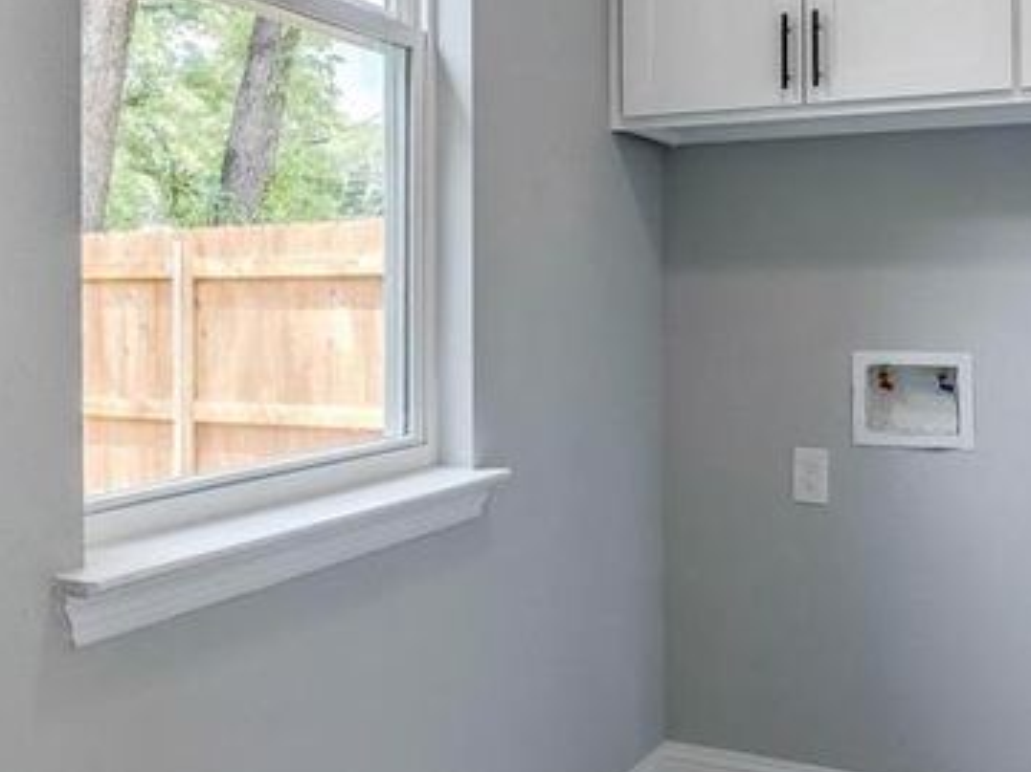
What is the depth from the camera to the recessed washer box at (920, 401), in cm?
266.0
